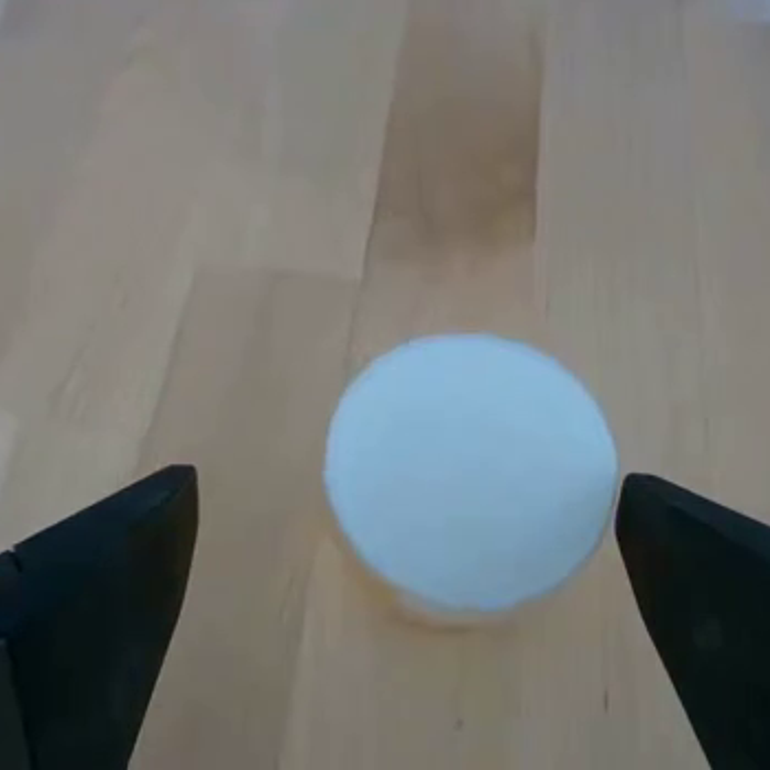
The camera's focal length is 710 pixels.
| the orange bottle grip opening | 4.5 centimeters |
| the orange bottle depth estimate | 11.1 centimeters |
